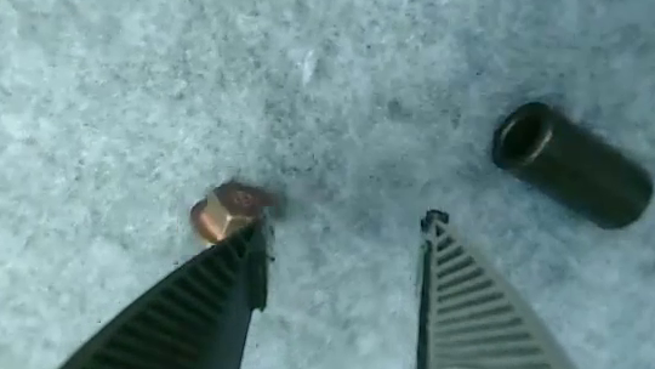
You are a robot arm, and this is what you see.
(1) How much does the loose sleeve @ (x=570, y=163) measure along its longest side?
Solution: Approx. 4.0 centimeters
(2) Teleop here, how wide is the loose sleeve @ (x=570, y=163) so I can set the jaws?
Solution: Approx. 1.8 centimeters
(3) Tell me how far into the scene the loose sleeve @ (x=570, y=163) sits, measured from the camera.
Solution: Approx. 12.6 centimeters
